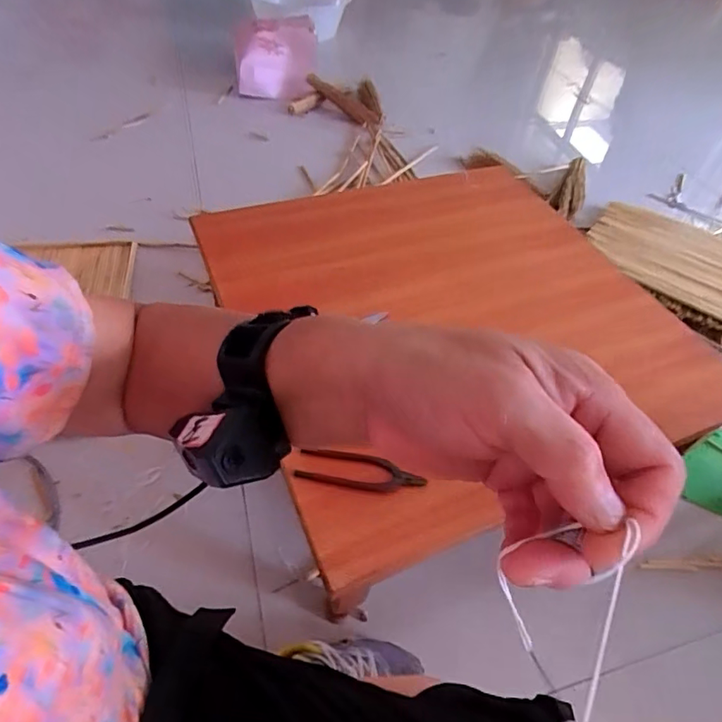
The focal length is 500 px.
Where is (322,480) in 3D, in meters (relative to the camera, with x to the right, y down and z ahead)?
(-0.046, 0.143, 0.600)

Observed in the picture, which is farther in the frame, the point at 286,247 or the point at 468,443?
the point at 286,247

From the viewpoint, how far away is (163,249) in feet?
4.269

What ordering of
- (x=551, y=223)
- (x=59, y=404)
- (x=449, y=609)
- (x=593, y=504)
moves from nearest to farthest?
(x=593, y=504)
(x=59, y=404)
(x=449, y=609)
(x=551, y=223)

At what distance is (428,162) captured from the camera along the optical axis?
1.786 metres

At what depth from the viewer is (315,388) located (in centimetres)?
22.2

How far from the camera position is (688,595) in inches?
30.37

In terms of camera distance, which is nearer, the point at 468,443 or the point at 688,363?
the point at 468,443

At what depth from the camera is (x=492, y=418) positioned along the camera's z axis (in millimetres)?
157

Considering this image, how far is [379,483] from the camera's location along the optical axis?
23.56 inches

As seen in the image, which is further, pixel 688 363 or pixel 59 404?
pixel 688 363

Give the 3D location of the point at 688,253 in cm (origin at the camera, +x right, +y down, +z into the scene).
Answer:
(82.0, -27.0, 125.8)

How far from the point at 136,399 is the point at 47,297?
8.8cm

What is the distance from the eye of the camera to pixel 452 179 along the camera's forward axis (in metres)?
1.150

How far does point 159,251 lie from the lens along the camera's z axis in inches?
51.55

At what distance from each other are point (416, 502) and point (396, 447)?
0.394m

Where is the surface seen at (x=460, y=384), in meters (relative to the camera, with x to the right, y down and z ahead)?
(0.033, 0.008, 0.164)

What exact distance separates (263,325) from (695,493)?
91.7 cm

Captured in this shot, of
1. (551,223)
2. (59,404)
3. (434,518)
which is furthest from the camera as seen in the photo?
(551,223)

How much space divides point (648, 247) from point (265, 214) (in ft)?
3.209

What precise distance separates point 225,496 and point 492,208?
2.581 ft

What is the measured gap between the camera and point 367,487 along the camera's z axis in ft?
1.962

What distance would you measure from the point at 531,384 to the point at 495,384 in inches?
0.54
